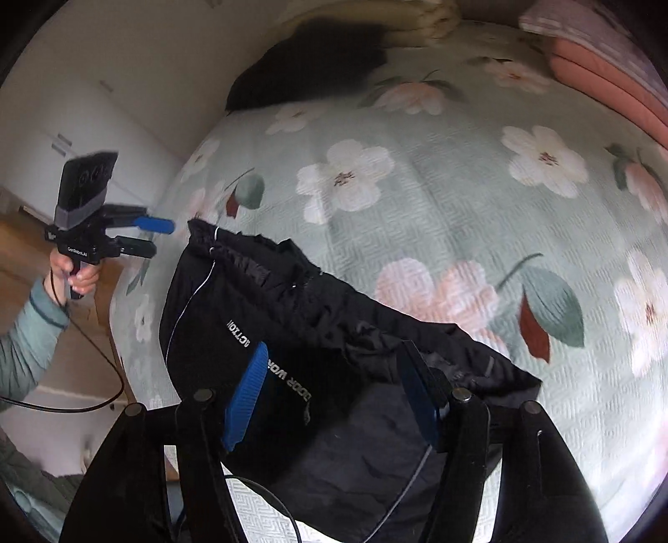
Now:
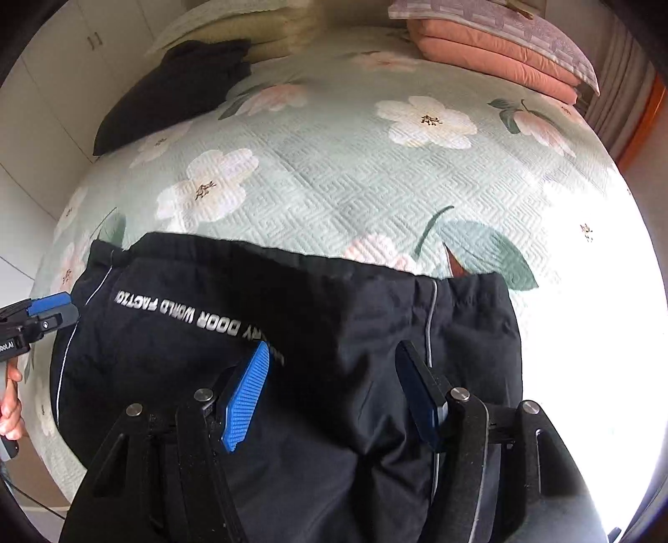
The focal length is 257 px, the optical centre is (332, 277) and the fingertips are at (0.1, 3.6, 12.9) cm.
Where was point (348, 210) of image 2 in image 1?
[459, 234]
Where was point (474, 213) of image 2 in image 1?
[557, 265]
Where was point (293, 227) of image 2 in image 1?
[414, 236]
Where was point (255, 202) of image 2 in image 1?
[387, 204]
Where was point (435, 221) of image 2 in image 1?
[523, 264]
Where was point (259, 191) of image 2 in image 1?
[391, 194]
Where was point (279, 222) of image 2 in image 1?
[404, 228]
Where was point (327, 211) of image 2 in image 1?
[443, 230]
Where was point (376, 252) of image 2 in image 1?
[470, 277]
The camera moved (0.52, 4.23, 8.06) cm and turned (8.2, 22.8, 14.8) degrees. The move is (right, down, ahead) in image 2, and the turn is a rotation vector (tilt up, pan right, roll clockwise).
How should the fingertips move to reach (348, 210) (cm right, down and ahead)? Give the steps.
Same point in image 1: (459, 234)
Lens distortion: too large to triangulate
Depth by eye ≈ 29.3 cm
Right of the camera ≈ 1.9 cm
Down from the camera ≈ -7.8 cm
From the fingertips = (right, down, depth) − fingertips = (1.9, -7.8, 29.3) − (0.1, 3.6, 12.9) = (1.8, -11.4, 16.4) cm
Between the fingers? no
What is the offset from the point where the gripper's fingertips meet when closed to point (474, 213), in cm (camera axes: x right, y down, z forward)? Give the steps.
Same point in image 1: (557, 265)
Lens distortion: too large to triangulate
Depth by eye ≈ 27.6 cm
Right of the camera ≈ 17.5 cm
Down from the camera ≈ -7.9 cm
From the fingertips = (right, down, depth) − fingertips = (17.5, -7.9, 27.6) − (0.1, 3.6, 12.9) = (17.4, -11.5, 14.7) cm
Between the fingers? no
